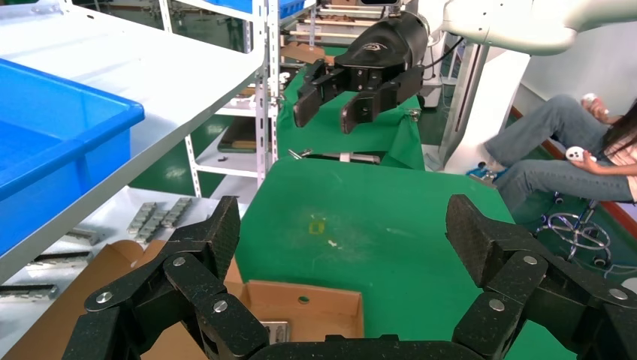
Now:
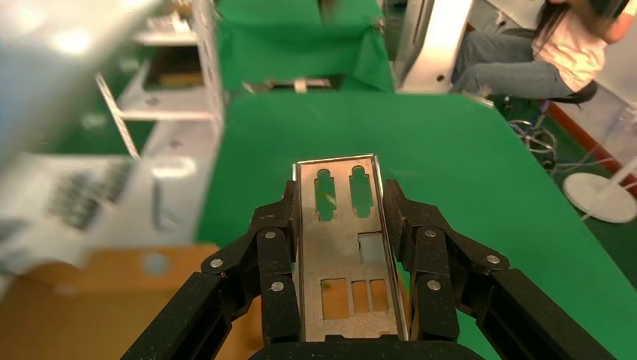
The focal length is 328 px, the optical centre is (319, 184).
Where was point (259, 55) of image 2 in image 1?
[311, 131]
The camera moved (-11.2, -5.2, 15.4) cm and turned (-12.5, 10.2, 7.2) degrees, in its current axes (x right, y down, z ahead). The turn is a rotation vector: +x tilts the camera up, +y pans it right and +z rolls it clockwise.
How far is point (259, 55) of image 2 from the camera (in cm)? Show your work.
Match in image 1: (311, 131)
Lens distortion: small
With the camera's turn undone = (311, 131) rotated by (12.5, -10.2, -7.2) degrees = (237, 57)
Shift in x = 237 − 259 = -22 px
Pixels from centre = 237 − 319 = -82 px
Depth = (focal length × move right − pixels from centre × move ahead) ÷ shift = (328 × (-11.2) − (-82) × 15.4) ÷ (-22) = (-3673.6 − (-1262.8)) ÷ (-22) = -2410.8 ÷ (-22) = 109.6 cm
